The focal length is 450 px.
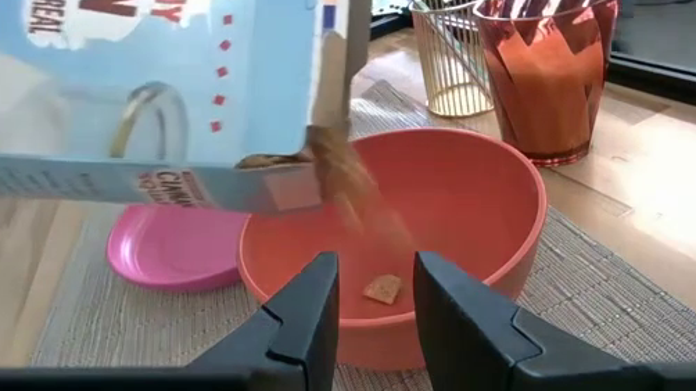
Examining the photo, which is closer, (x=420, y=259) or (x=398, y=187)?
(x=420, y=259)

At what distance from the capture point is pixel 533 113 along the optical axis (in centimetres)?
31.5

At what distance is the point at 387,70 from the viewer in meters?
0.601

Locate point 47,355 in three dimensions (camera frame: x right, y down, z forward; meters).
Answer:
(-0.208, 0.111, 0.306)

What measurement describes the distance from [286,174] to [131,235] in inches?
10.28

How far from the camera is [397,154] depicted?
0.951 feet

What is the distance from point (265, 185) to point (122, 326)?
0.212 metres

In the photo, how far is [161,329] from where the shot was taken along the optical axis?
0.300m

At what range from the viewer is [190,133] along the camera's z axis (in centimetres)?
16.5

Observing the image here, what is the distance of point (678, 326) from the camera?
0.695 ft

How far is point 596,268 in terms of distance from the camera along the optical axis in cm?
25.2

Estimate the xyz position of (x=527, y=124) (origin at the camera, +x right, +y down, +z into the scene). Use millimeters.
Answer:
(129, -51, 323)

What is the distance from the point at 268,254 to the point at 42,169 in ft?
0.374

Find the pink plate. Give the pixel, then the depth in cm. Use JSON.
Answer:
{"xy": [165, 251], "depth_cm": 36.9}

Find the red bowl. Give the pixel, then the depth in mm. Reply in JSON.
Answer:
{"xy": [436, 235], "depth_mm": 281}

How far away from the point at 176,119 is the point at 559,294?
0.212m

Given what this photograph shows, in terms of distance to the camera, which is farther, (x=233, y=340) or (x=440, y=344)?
(x=440, y=344)

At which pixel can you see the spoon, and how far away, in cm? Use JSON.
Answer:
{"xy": [463, 58], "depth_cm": 41.5}

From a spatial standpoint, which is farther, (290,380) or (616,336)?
(616,336)

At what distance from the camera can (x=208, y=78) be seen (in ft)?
0.551
